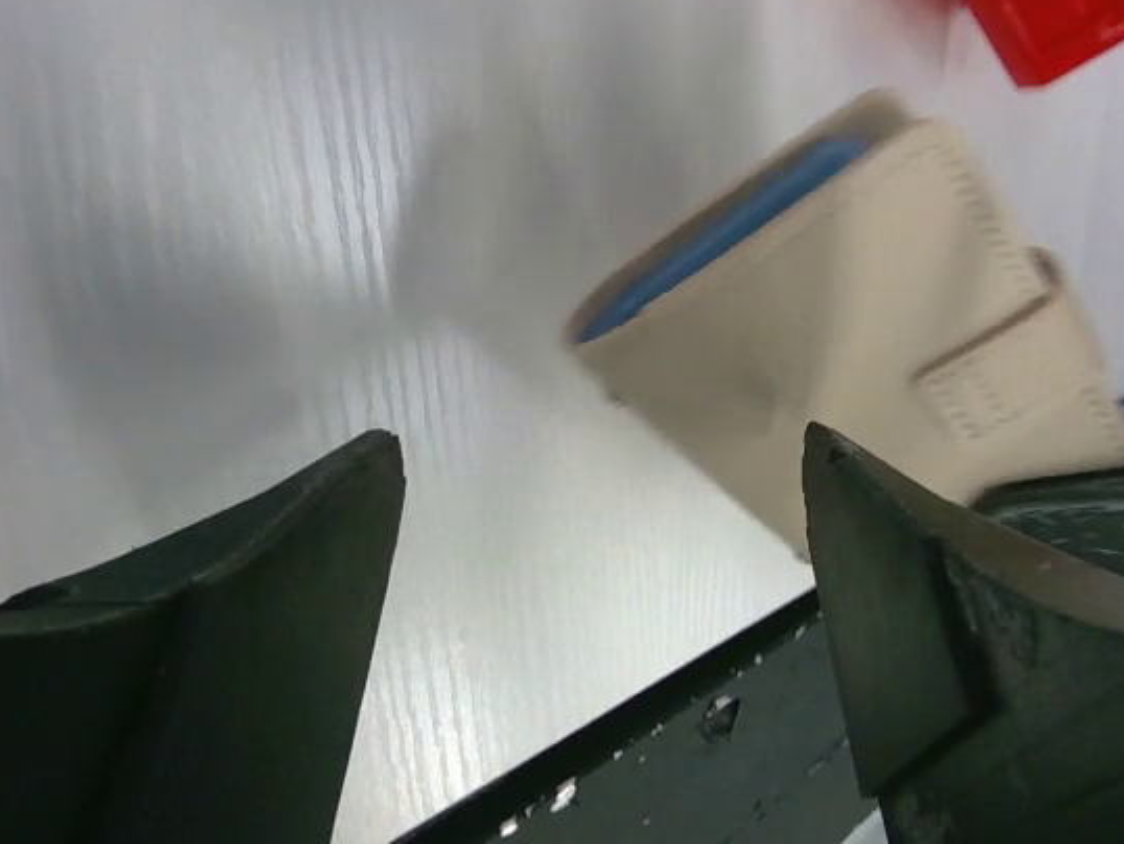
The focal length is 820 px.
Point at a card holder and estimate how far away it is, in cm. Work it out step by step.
Location: (891, 312)
Endpoints: (720, 484), (1037, 250)
Span in the image = √((1037 − 720)² + (484 − 250)²) = 394 px
Real span ≈ 7.4 cm
Distance = focal length × real span / span in the image = 820 × 7.4 / 394 = 15.4 cm
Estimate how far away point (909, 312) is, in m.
0.144
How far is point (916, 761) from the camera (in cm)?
9.4
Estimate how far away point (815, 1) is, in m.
0.231
